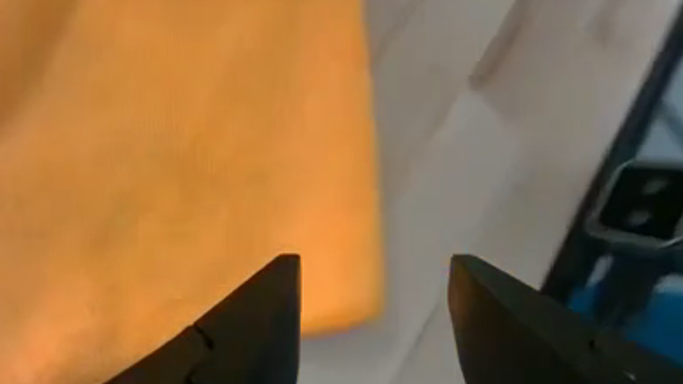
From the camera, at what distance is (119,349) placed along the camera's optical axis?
187 millimetres

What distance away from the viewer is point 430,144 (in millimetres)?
244

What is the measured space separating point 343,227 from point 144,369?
0.541 feet

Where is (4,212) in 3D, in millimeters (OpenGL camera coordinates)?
(-102, -6, -169)

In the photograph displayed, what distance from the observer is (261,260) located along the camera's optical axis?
8.27 inches

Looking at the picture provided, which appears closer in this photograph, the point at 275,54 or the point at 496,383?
the point at 496,383

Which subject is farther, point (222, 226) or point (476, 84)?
point (476, 84)

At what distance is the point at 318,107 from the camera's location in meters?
0.218

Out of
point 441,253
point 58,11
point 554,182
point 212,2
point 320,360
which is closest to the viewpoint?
point 58,11

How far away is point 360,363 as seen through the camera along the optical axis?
233 mm

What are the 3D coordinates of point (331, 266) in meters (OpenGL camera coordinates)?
(-0.004, -0.029, -0.224)

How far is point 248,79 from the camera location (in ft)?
0.669

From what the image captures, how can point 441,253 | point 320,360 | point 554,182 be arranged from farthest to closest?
point 554,182 > point 441,253 > point 320,360

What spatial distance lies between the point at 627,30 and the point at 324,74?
186mm

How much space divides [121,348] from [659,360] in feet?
0.548

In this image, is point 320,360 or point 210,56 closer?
point 210,56

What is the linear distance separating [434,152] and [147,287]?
0.422ft

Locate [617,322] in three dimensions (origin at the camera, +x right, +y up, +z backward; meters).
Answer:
(0.125, -0.059, -0.257)

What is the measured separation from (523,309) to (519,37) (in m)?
0.213

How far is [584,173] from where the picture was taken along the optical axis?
0.956 ft

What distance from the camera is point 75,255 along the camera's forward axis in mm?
179

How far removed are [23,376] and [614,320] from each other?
23.8cm

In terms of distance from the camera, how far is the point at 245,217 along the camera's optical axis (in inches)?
8.11
